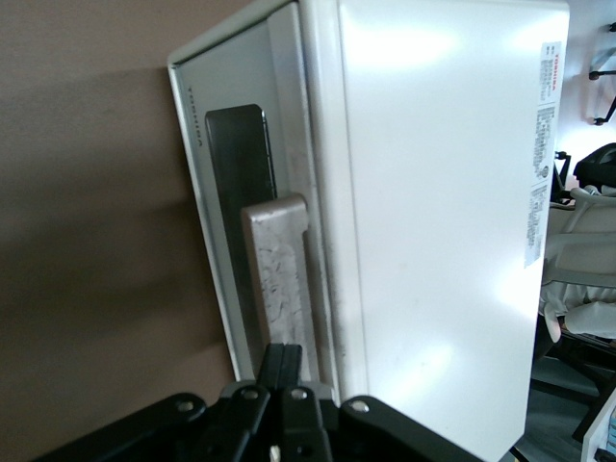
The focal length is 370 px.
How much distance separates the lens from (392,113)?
160 mm

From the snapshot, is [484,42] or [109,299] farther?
[109,299]

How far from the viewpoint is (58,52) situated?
0.252m

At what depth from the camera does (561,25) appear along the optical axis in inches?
8.82

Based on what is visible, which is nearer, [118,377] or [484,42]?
[484,42]

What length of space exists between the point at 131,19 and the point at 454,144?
0.824ft

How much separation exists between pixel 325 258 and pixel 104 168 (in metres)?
0.212

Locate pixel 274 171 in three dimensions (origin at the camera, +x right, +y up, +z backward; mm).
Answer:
(-18, 29, -181)

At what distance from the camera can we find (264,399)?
0.107m

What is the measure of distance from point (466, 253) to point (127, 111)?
264mm

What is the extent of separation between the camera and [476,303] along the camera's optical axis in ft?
0.773

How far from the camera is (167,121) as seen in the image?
0.302 metres

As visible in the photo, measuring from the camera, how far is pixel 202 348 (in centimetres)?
36.2

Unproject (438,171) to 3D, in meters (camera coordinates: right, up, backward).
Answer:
(0.063, 0.030, -0.186)

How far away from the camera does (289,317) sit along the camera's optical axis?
0.559 ft

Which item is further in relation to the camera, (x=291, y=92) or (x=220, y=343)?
(x=220, y=343)

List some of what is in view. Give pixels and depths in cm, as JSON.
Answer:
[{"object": "white oven", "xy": [434, 220], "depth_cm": 19.2}]

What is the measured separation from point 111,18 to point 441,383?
339 millimetres
